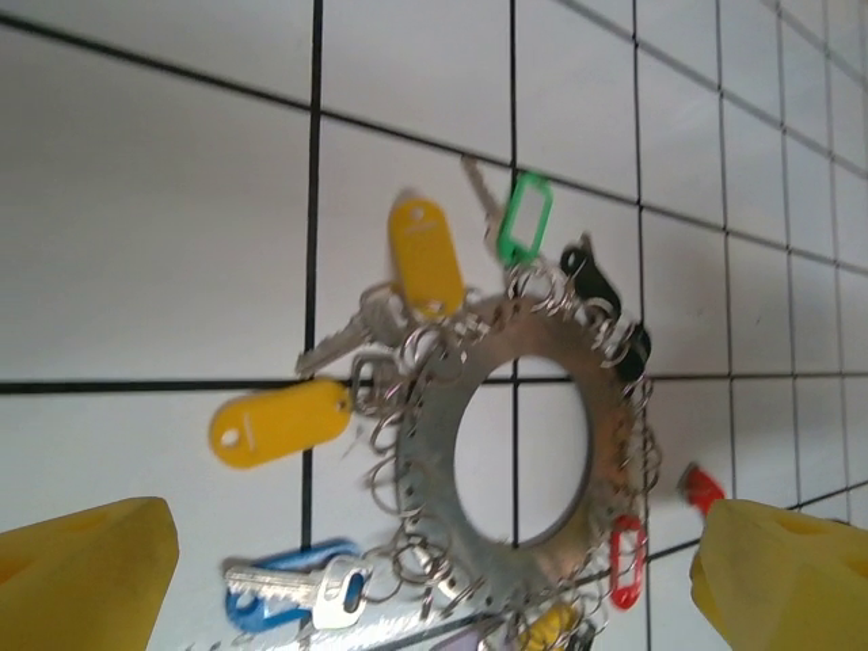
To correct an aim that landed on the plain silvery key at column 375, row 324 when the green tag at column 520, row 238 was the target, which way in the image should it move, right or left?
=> right
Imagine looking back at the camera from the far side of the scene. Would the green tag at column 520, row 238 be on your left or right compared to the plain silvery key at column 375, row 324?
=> left
